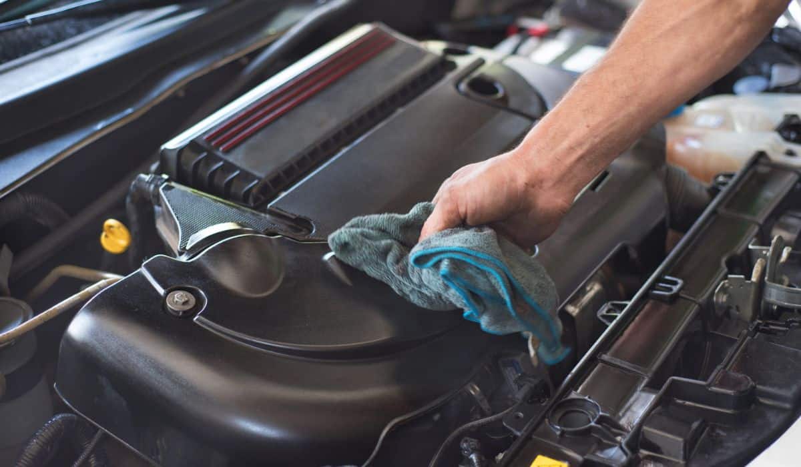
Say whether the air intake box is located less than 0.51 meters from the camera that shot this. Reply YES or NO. NO
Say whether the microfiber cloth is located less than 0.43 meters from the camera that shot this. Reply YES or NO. NO
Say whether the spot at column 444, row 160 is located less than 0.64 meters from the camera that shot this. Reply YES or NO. NO
